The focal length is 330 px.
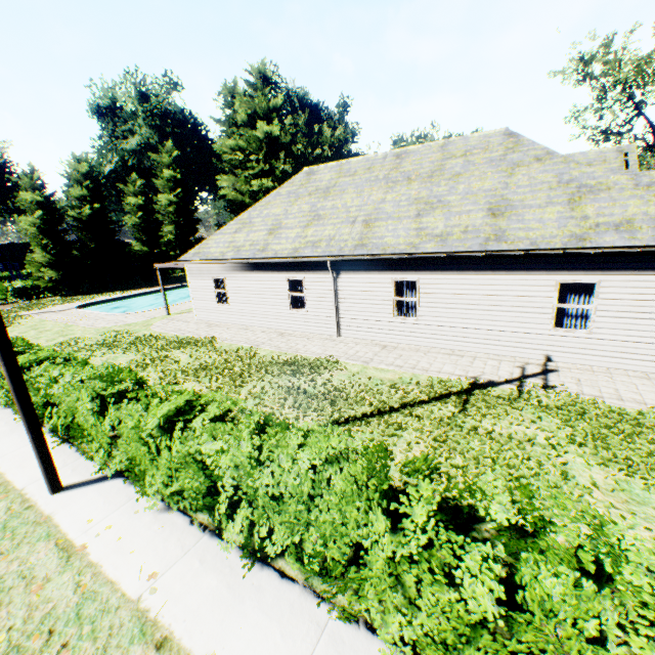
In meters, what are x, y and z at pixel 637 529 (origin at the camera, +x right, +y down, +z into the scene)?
(4.37, 2.85, 4.62)

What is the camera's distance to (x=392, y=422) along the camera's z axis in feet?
24.5

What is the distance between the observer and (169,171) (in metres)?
40.3

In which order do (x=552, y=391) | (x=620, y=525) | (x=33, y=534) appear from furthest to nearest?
(x=552, y=391) > (x=33, y=534) > (x=620, y=525)

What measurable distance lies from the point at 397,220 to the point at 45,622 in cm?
1301

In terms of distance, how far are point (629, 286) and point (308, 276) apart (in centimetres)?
1042

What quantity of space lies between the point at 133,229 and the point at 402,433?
43106 mm

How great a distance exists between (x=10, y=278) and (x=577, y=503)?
74863 millimetres

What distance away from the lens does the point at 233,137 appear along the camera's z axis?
42.9 meters

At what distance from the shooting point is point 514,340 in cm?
1053

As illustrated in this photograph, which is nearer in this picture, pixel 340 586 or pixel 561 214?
pixel 340 586

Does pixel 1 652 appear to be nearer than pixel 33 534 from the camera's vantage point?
Yes

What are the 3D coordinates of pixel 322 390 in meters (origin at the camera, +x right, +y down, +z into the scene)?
(-0.13, 1.81, 9.41)

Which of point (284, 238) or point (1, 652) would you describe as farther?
point (284, 238)

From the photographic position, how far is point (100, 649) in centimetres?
362

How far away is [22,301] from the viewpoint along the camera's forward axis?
103 feet

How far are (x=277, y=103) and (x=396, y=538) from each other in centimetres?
4796

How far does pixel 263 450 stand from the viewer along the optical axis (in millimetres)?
4289

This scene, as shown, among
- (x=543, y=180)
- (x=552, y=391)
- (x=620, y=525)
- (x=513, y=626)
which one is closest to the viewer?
(x=513, y=626)

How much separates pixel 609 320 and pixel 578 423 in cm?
392

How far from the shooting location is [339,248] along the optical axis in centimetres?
1298

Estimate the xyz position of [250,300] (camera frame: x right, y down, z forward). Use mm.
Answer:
(-3856, -1353, 16344)

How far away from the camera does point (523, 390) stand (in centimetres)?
847
